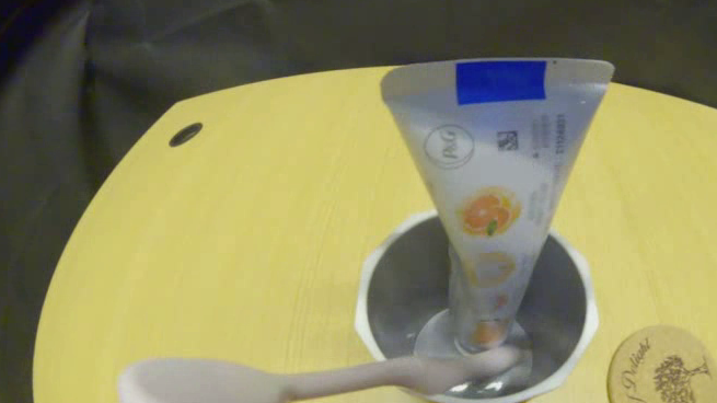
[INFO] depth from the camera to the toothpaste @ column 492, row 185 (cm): 7.2
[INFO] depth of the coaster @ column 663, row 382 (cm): 13.2
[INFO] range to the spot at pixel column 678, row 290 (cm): 17.4
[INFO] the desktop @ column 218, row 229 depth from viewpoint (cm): 31.7
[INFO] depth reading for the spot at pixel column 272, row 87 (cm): 53.3
